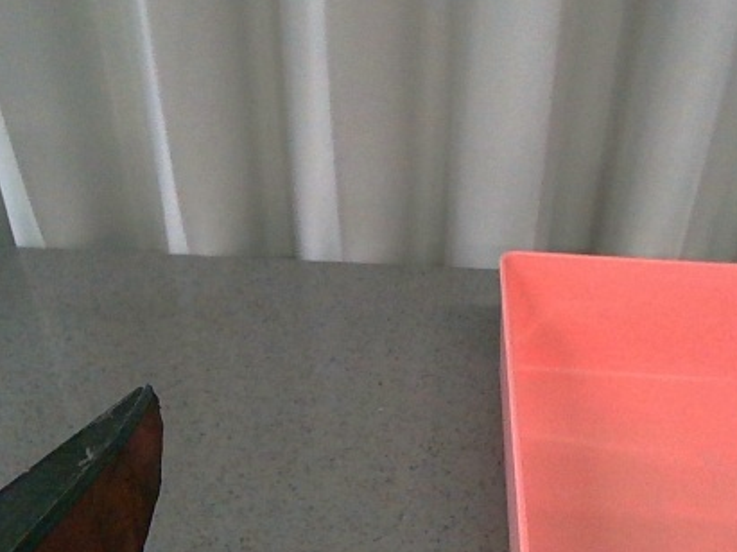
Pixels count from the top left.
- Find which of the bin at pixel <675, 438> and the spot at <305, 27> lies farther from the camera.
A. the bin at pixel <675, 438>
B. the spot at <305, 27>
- B
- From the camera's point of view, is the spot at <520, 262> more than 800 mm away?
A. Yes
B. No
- B
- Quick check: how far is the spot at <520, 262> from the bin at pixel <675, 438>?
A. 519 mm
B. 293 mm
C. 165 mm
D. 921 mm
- C
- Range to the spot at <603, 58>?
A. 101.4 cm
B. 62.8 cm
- B
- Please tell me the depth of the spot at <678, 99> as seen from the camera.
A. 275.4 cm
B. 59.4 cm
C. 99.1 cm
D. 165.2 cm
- B
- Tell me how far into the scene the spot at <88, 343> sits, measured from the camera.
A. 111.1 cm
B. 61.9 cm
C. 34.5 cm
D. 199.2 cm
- B
